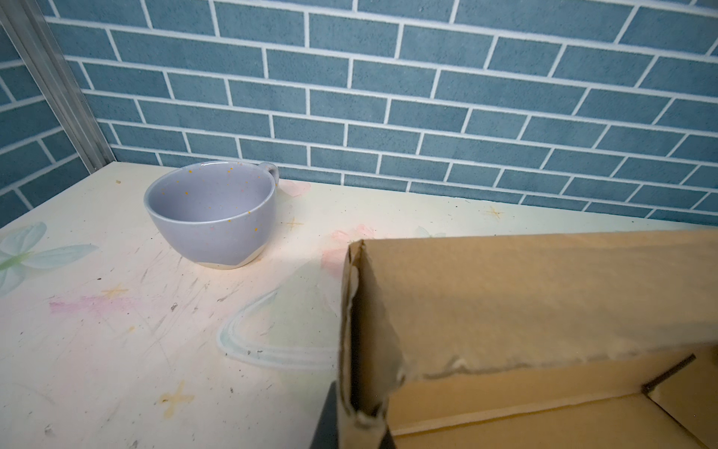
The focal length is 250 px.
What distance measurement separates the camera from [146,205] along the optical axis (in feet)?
0.78

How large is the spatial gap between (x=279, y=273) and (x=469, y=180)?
38.1 centimetres

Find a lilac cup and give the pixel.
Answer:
(211, 214)

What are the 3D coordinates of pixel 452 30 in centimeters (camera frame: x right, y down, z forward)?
(13.4, -26.0, 33.3)

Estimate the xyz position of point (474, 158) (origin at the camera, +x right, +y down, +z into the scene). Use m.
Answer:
(0.218, -0.135, 0.443)

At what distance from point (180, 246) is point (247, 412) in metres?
0.15

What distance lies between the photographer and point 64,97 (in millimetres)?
390

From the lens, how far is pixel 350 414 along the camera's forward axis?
0.07 metres

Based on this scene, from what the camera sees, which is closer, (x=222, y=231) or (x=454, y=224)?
(x=222, y=231)

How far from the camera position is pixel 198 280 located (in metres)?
0.26

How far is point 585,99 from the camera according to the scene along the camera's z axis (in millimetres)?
381

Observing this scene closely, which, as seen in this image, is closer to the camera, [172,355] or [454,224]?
[172,355]

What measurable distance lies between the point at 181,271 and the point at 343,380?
10.15 inches

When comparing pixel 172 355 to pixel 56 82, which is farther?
pixel 56 82

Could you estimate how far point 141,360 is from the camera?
7.92 inches

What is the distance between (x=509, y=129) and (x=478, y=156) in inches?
2.22

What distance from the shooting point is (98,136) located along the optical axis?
439 millimetres

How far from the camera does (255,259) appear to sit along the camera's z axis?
28.8cm
